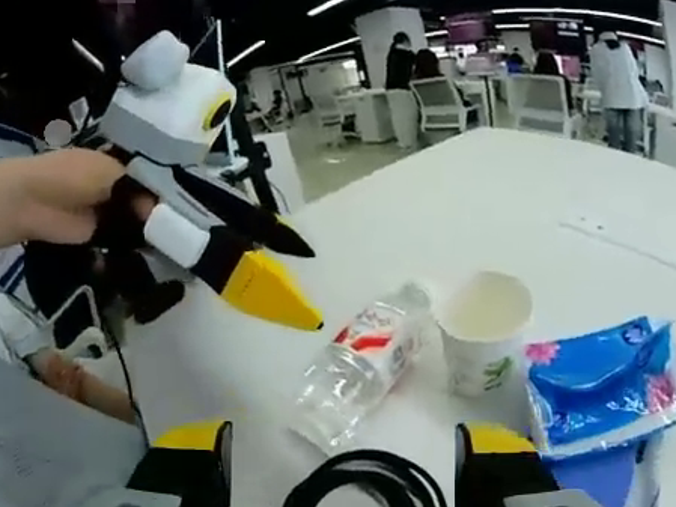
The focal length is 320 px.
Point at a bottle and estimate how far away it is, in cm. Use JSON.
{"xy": [363, 364], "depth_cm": 22.4}
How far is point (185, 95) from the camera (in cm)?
14.0
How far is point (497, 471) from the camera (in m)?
0.069
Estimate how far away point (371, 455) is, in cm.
20.4
